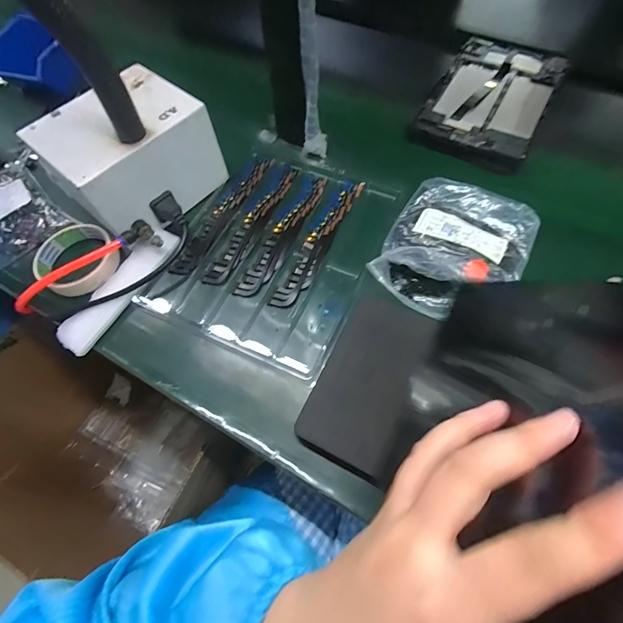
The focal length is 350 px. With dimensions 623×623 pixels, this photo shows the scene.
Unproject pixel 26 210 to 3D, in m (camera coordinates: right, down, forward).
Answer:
(-0.371, -0.132, 0.461)

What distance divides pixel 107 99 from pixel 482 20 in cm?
142.4

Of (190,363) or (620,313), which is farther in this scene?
(620,313)

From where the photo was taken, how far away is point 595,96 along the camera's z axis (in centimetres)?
107.5

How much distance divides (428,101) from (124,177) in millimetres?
403

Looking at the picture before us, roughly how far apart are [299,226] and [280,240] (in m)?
0.031

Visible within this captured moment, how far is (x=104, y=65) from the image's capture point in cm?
30.4

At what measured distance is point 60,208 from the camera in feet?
1.512

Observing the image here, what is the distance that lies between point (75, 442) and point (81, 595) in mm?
709

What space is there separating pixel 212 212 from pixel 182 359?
7.37 inches

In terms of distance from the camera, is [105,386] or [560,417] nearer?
[560,417]

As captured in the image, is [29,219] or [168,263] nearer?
[168,263]

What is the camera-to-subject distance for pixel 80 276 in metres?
0.388

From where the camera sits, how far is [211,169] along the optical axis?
434 millimetres

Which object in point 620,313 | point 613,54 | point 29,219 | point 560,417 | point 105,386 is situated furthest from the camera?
point 613,54

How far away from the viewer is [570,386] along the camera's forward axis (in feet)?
1.768

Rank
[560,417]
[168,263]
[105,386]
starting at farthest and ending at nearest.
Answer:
1. [105,386]
2. [168,263]
3. [560,417]

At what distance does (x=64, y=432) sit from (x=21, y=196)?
55.9 centimetres

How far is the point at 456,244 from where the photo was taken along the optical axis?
38.0 centimetres

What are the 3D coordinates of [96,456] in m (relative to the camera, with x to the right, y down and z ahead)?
(-0.483, 0.326, 0.797)

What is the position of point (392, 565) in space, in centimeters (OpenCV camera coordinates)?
(3.0, 9.5, 13.3)

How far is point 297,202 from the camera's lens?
43.7 cm

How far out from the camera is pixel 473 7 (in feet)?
3.898
